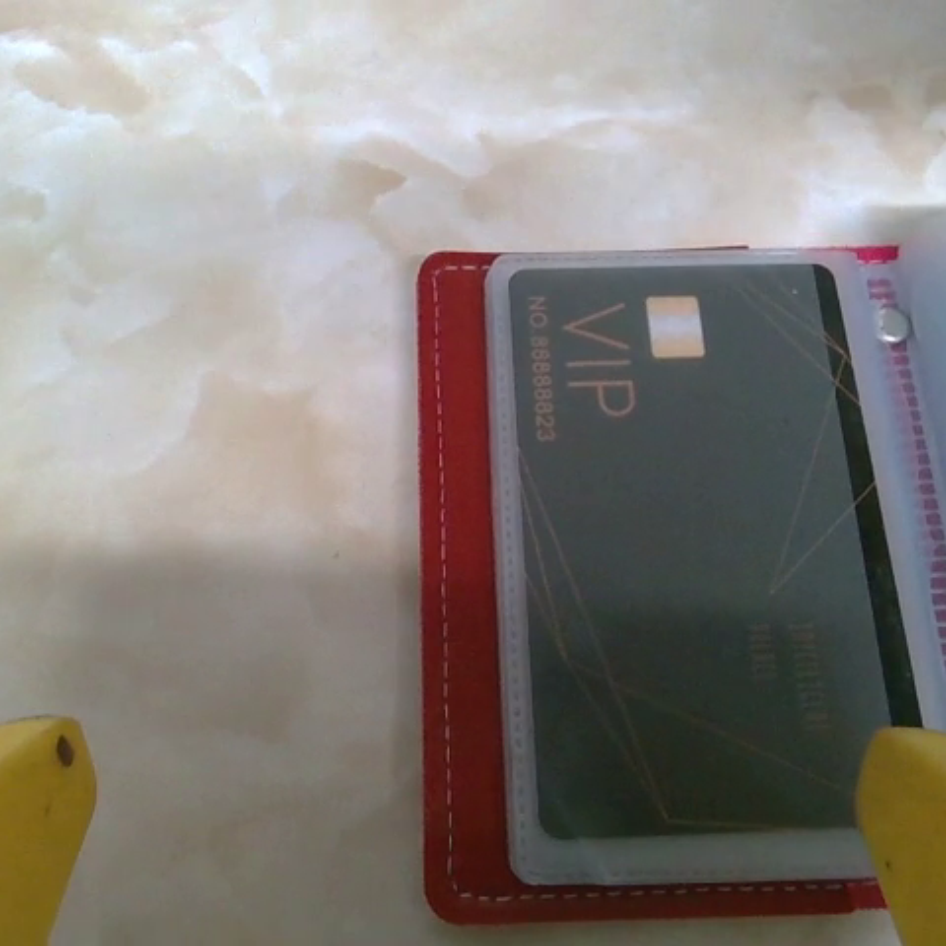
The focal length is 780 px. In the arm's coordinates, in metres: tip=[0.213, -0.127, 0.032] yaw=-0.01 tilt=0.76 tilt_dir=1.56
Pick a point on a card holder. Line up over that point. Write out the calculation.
Card holder: pixel (483, 876)
Spot straight below the gripper: (473, 757)
Error right in the image ≈ 0.001 m
Error up in the image ≈ -0.015 m
Image right, in the arm's axes = (cos(yaw), sin(yaw)) = (cos(-0.01), sin(-0.01)) = (1.000, -0.010)
Image up, in the arm's axes = (-sin(yaw), cos(yaw)) = (0.010, 1.000)
Move = error right * image right + error up * image up = 0.001 * (1.000, -0.010) + (-0.015) * (0.010, 1.000) = (0.001, -0.015) m
Target = tip + move = (0.213, -0.127) + (0.001, -0.015) = (0.214, -0.142) m
Length of the move = sqrt(0.001^2 + (-0.015)^2) = 0.015 m
Lined up before moving (within 0.02 m)? 0.015 < 0.02, so yes
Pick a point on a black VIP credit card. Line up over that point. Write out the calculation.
Black VIP credit card: pixel (720, 665)
Spot straight below the gripper: (473, 757)
Error right in the image ≈ 0.034 m
Error up in the image ≈ 0.013 m
Image right, in the arm's axes = (cos(yaw), sin(yaw)) = (cos(-0.01), sin(-0.01)) = (1.000, -0.010)
Image up, in the arm's axes = (-sin(yaw), cos(yaw)) = (0.010, 1.000)
Move = error right * image right + error up * image up = 0.034 * (1.000, -0.010) + 0.013 * (0.010, 1.000) = (0.034, 0.013) m
Target = tip + move = (0.213, -0.127) + (0.034, 0.013) = (0.247, -0.114) m
Length of the move = sqrt(0.034^2 + 0.013^2) = 0.036 m
Lined up before moving (within 0.02 m)? 0.036 >= 0.02, so no
